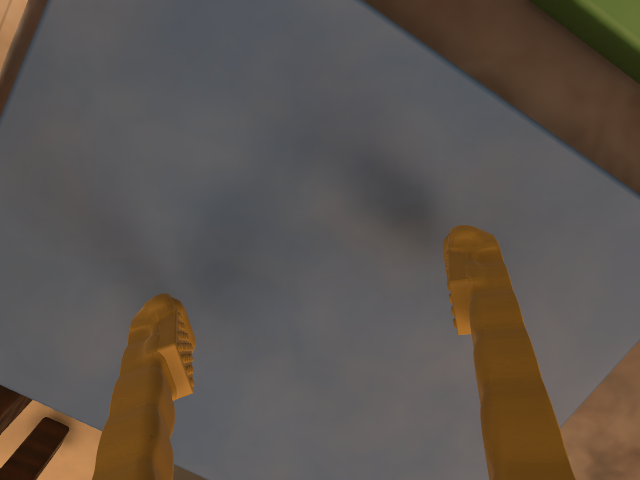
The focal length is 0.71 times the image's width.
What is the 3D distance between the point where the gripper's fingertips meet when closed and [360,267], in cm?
2.9

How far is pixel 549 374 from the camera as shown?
8.28 inches

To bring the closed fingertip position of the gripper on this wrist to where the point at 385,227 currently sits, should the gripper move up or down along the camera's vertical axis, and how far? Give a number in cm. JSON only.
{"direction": "up", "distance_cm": 2.4}

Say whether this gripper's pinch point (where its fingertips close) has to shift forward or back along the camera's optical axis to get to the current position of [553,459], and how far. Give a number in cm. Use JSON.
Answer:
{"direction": "back", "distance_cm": 10.3}

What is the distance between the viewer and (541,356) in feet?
0.680

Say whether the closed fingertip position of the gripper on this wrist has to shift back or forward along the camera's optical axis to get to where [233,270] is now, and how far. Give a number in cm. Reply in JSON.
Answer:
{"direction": "forward", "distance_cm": 2.0}

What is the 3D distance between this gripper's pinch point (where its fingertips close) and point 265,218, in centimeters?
3.7

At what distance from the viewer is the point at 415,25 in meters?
0.192

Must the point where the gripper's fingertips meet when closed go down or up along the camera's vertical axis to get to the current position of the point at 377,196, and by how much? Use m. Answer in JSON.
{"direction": "up", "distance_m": 0.036}

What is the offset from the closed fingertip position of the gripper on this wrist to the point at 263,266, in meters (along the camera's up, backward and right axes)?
(0.008, -0.019, -0.022)

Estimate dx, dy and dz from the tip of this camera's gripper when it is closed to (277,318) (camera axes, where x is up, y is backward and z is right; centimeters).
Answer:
(-1.6, -2.7, -1.7)

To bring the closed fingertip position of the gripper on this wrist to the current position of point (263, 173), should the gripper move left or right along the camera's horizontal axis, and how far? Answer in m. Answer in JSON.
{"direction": "left", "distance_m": 0.021}

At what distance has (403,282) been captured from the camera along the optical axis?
195 millimetres

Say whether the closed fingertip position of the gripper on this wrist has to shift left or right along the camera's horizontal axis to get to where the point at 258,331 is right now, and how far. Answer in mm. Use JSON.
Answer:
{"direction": "left", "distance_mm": 25}

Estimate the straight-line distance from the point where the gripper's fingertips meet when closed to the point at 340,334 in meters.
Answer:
0.039

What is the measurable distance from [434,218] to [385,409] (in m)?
0.094

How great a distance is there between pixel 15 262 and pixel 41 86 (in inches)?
2.87

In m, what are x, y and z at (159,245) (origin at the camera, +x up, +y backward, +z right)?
(-0.002, -0.188, -0.066)

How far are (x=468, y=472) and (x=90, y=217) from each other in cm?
21.1

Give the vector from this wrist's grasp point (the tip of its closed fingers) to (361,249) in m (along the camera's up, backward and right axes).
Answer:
(0.015, -0.018, 0.019)
